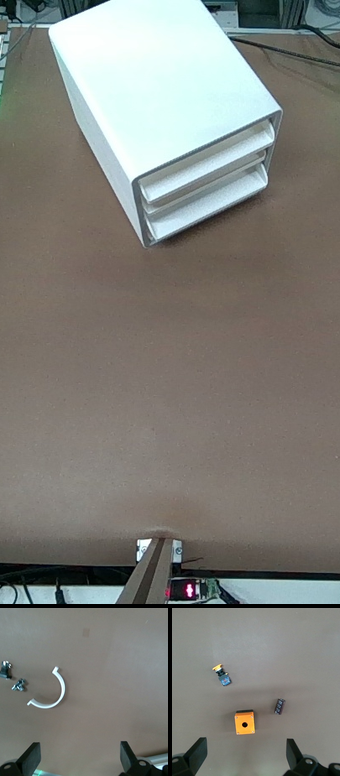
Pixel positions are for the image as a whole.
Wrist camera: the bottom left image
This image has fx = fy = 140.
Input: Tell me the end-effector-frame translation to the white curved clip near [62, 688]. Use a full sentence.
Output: The displacement from the fingertips to the white curved clip near [62, 688] in the end-effector frame is 9.4 centimetres left, 5.0 centimetres up and 36.9 centimetres forward.
